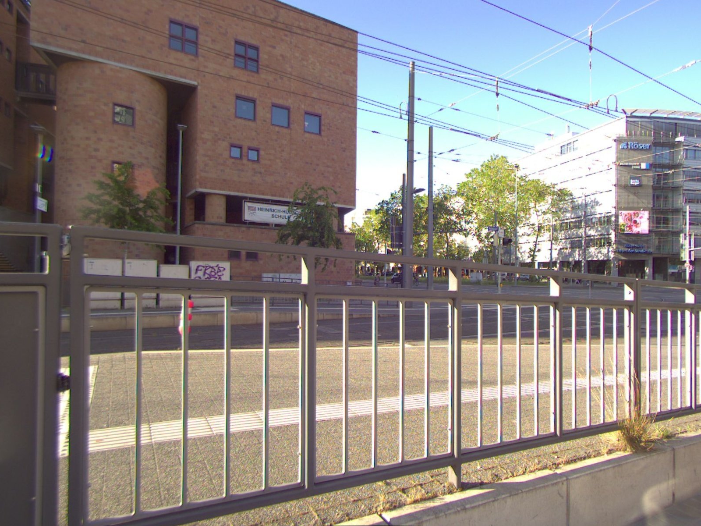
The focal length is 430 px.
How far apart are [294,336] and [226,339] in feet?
4.28

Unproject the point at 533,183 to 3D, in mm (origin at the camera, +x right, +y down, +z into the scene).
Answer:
(26193, -10942, 60367)

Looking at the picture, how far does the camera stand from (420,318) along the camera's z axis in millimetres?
12054

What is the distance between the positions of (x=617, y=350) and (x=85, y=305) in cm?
1261

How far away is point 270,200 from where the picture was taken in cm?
3131

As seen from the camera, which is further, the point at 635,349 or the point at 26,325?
the point at 26,325

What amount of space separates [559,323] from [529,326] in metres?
1.21

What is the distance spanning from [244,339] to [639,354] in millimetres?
6705

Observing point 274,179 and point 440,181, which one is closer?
point 274,179

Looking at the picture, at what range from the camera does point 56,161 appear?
2623cm

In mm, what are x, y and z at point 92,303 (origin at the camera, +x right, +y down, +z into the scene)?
(-7033, 1059, 12165)

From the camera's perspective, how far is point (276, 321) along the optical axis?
11.4 meters

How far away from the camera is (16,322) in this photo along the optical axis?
9206mm

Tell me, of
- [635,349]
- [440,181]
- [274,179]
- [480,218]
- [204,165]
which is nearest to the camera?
[635,349]

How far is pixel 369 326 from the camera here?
1054 centimetres

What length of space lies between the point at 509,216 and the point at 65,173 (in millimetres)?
54509

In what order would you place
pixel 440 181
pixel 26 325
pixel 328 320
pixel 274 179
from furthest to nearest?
1. pixel 440 181
2. pixel 274 179
3. pixel 328 320
4. pixel 26 325

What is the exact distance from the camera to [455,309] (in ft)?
50.0

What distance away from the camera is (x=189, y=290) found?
13.4 m

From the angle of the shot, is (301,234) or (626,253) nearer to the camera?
(301,234)

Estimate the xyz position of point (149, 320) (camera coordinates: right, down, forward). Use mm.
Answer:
(-4677, 1295, 10310)

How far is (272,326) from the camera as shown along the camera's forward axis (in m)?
10.3

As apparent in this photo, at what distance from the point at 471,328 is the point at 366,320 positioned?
2.88 meters
